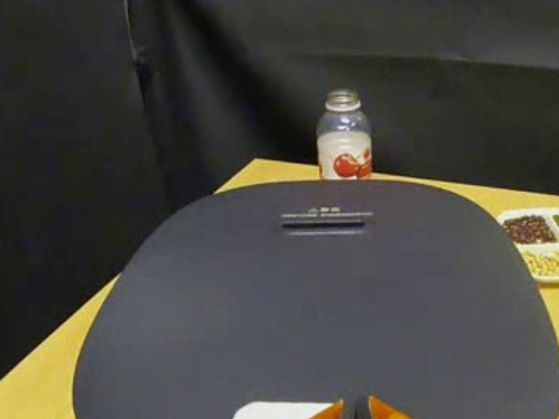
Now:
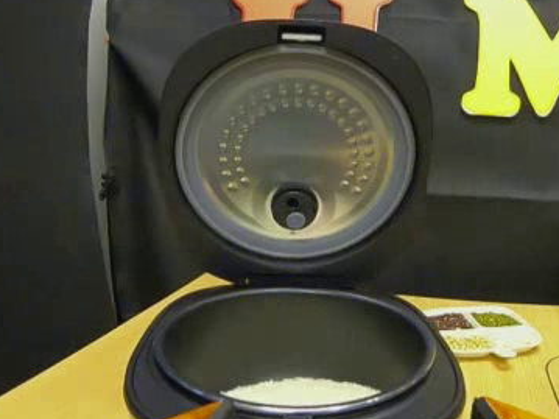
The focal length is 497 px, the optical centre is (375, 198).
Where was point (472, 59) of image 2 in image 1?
out of view
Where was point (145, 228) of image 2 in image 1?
[186, 111]
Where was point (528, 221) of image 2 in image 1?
out of view
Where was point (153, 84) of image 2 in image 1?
out of view
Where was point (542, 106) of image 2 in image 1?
out of view
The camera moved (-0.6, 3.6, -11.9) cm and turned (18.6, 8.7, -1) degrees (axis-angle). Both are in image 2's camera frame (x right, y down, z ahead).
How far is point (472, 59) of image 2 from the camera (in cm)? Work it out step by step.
In image 1: out of view, so can't triangulate
Depth ≈ 84.7 cm
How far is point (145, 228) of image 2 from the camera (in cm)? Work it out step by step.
In image 1: (186, 111)
Lens distortion: too large to triangulate
Depth ≈ 90.8 cm
